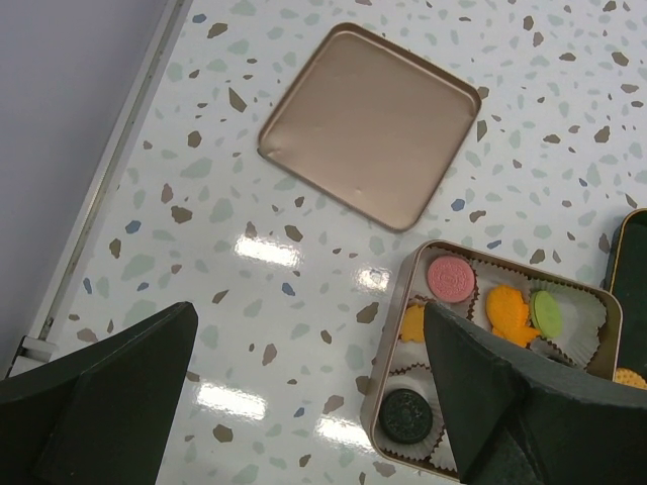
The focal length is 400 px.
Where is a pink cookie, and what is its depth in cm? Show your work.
Pixel: (450, 275)
Edge pixels: (428, 279), (474, 279)
Span in pixels = 474 - 428 = 46 px
Actual span: about 4.1 cm
Distance = focal length * actual span / span in pixels = 400 * 4.1 / 46 = 35.7 cm
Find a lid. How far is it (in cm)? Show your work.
Pixel: (371, 123)
Edge pixels: (295, 80), (447, 167)
Span in pixels = sqrt((447 - 295)^2 + (167 - 80)^2) = 175 px
Actual span: about 18.7 cm
Distance = focal length * actual span / span in pixels = 400 * 18.7 / 175 = 42.7 cm
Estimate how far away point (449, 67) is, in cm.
43.8
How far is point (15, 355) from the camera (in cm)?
37.3
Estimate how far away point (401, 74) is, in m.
0.432
